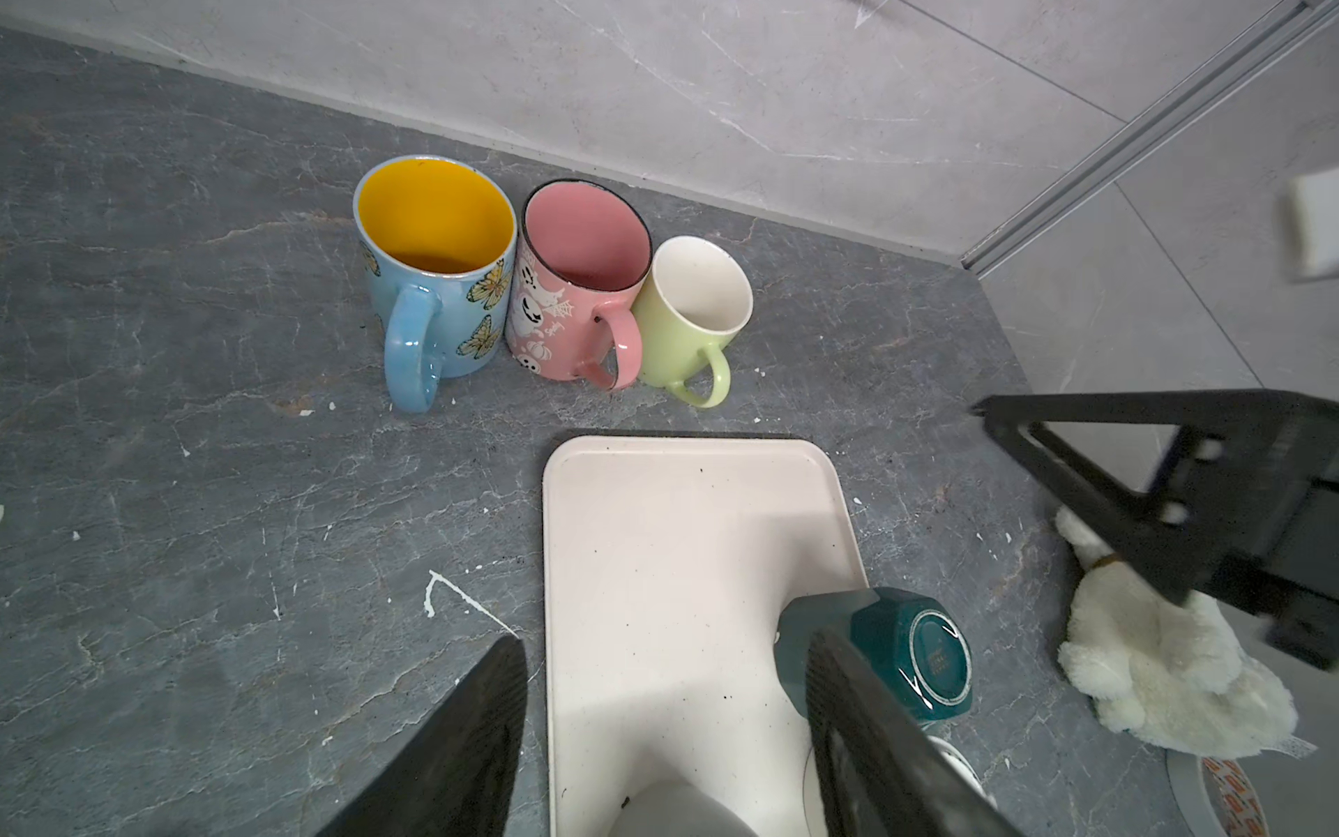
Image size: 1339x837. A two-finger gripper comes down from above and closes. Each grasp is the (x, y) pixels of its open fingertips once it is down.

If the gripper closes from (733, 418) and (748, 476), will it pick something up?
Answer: Yes

